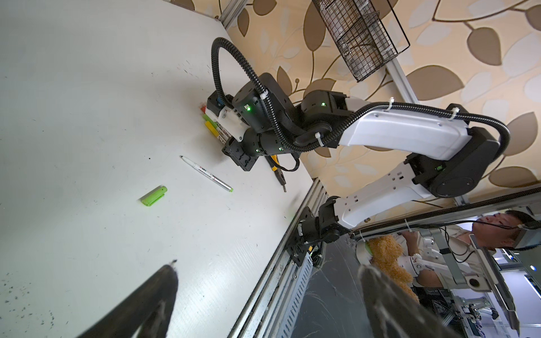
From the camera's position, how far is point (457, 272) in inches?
25.89

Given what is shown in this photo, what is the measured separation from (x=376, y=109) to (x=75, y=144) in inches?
17.13

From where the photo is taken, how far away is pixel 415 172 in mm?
358

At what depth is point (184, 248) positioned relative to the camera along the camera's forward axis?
0.323m

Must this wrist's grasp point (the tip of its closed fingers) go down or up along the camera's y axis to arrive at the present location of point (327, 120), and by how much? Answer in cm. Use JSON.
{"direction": "up", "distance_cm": 11.8}

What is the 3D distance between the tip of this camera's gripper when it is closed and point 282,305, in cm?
40.6

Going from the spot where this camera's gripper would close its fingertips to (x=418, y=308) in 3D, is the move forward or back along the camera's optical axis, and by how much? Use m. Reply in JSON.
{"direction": "back", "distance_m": 0.029}

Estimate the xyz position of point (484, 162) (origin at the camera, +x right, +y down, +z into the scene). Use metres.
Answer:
(0.319, -0.009, 0.280)

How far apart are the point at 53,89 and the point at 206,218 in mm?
294

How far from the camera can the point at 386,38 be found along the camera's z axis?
0.562 meters

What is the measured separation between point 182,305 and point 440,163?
46.5cm

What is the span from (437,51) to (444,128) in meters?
0.438

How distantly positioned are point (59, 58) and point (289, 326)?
626 millimetres

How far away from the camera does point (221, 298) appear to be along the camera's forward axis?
337 mm

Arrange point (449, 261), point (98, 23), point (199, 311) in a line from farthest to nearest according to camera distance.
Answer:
1. point (449, 261)
2. point (98, 23)
3. point (199, 311)

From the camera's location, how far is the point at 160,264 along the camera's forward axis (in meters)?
0.289

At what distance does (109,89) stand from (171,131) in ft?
0.375

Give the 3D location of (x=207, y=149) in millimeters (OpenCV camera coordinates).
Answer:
(-147, -42, 443)

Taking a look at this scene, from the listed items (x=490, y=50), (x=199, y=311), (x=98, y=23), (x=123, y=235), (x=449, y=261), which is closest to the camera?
(x=123, y=235)

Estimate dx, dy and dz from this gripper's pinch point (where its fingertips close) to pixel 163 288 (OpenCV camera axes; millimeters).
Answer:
(-46, -1, -11)

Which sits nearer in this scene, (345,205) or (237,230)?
(237,230)

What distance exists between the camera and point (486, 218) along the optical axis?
2.000ft

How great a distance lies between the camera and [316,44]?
68.0cm

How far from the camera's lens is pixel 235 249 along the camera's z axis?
0.396 metres

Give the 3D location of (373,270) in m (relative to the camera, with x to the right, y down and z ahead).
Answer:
(0.048, 0.044, 0.088)

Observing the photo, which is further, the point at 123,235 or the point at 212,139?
the point at 212,139
